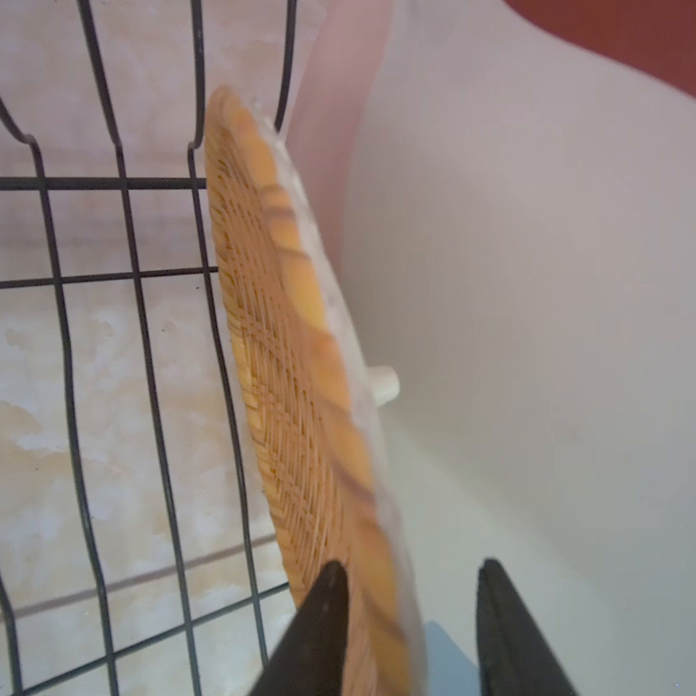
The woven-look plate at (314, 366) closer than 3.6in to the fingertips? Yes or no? Yes.
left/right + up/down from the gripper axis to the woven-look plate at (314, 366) Left: 0.7in, up: 1.8in.
